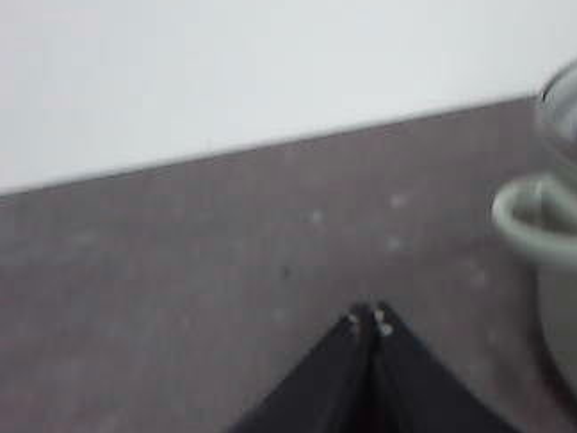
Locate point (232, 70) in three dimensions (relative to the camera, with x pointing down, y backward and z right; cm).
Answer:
(-14.2, -78.9, -5.5)

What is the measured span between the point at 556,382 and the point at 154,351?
0.235 meters

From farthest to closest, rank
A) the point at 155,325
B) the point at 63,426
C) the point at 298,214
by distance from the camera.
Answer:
the point at 298,214 > the point at 155,325 > the point at 63,426

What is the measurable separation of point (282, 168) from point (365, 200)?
130 millimetres

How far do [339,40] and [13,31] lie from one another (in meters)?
0.298

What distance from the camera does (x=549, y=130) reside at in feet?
1.050

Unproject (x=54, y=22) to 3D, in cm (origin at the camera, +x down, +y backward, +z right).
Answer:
(-17.8, -75.5, -21.2)

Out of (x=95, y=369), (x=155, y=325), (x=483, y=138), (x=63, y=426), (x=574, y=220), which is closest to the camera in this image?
(x=574, y=220)

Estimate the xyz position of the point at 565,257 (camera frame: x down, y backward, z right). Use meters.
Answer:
(0.014, -0.268, 0.094)

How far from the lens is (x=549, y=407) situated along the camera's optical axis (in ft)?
1.254

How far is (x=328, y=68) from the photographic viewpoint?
0.795 metres

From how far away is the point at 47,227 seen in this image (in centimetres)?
72.1

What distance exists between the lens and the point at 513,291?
481 millimetres

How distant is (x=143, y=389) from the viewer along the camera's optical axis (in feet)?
1.524

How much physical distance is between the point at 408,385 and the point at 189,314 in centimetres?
44.0

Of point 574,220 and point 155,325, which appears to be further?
point 155,325

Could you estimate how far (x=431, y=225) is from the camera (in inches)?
22.93

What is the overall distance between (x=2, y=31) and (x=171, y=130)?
0.174 metres

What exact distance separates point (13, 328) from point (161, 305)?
0.098 meters

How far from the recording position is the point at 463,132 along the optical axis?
0.749m

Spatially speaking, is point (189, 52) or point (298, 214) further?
point (189, 52)

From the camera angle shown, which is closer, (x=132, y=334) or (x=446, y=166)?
(x=132, y=334)

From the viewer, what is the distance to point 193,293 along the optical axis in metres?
0.560
